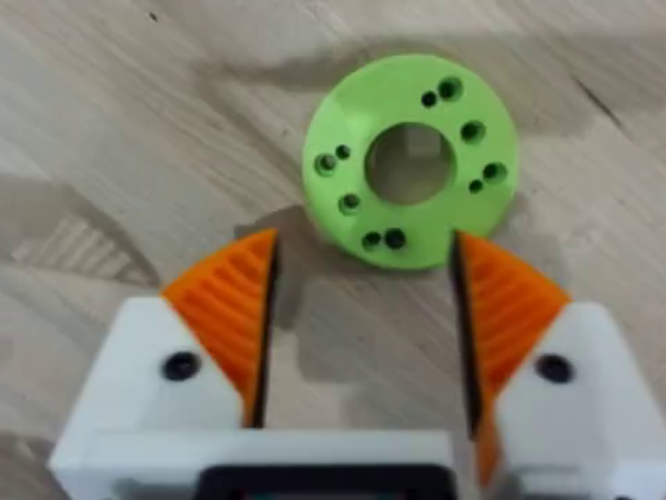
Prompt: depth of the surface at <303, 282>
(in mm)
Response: about 243 mm

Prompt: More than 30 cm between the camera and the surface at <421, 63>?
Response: no

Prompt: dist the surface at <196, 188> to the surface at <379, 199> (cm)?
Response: about 8.5 cm

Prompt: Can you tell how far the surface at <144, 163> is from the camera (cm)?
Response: about 23.6 cm

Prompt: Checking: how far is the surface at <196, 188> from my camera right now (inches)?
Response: about 9.3 in

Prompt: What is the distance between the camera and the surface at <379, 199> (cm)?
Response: about 22.0 cm

